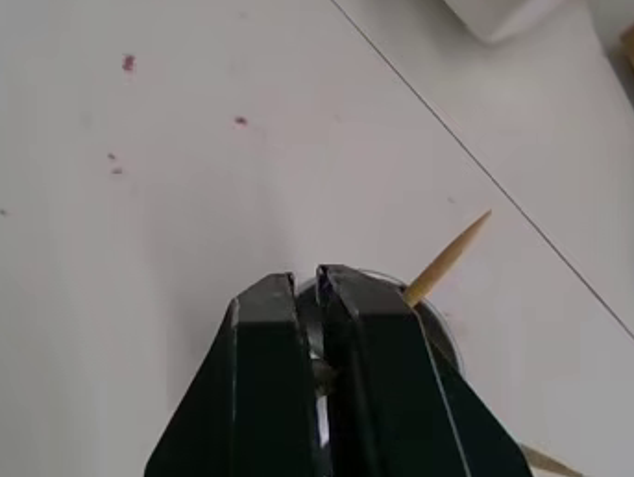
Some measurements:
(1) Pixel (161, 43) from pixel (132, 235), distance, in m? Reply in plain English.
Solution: The direct distance between pixel (161, 43) and pixel (132, 235) works out to 0.092 m.
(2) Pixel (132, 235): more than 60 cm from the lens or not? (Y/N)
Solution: N
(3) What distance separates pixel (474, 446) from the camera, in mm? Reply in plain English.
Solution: Along the camera's viewing axis, pixel (474, 446) is 64 mm out.
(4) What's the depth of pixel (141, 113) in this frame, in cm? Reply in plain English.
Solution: The z-distance from the camera to pixel (141, 113) is 30.4 cm.
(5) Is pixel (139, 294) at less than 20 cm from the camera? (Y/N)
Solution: N
